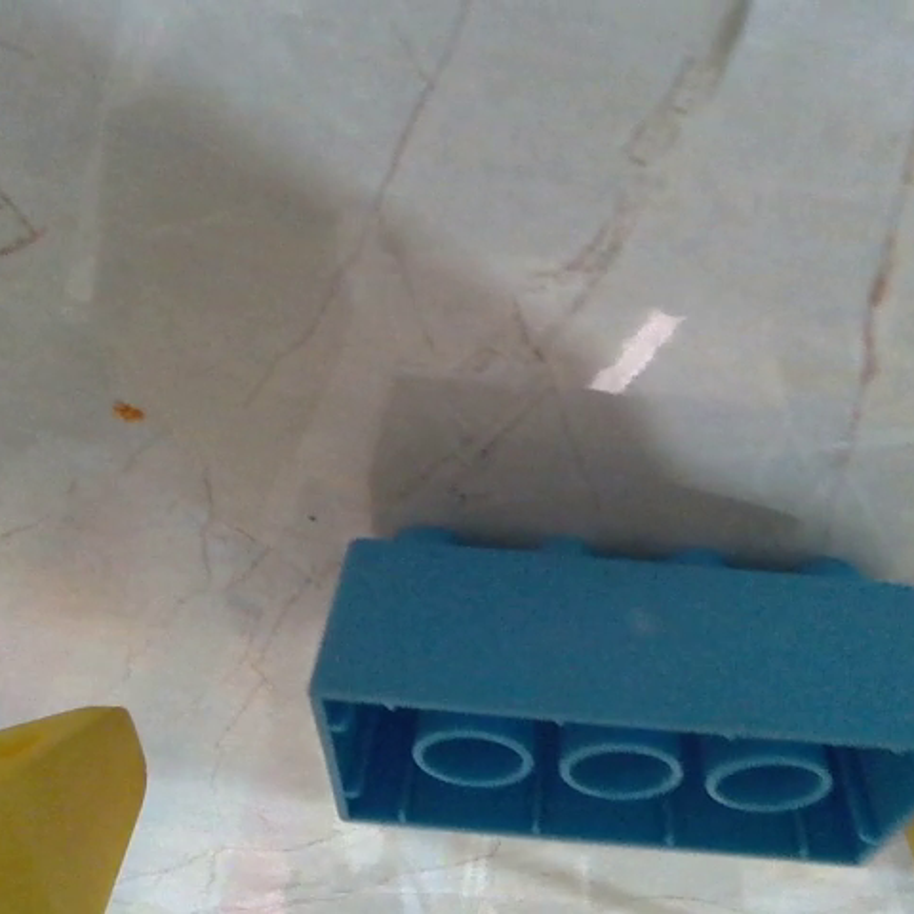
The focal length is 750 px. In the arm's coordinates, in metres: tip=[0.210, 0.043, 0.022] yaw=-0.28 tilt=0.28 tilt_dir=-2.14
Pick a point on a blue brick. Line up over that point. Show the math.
Blue brick: pixel (633, 667)
Going straight down, the gripper lands at: (511, 741)
Offset right in the picture ≈ 0.013 m
Offset up in the picture ≈ 0.024 m
Picture right, in the arm's axes = (cos(yaw), sin(yaw)) = (cos(-0.28), sin(-0.28)) = (0.961, -0.276)
Picture up, in the arm's axes = (-sin(yaw), cos(yaw)) = (0.276, 0.961)
Move = offset right × picture right + offset up × picture up = 0.013 × (0.961, -0.276) + 0.024 × (0.276, 0.961) = (0.019, 0.019) m
Target = tip + move = (0.210, 0.043) + (0.019, 0.019) = (0.229, 0.062) m
Distance to move = √(0.019² + 0.019²) = 0.027 m
Already lined up (within 0.02 m)? 0.027 ≥ 0.02, so no
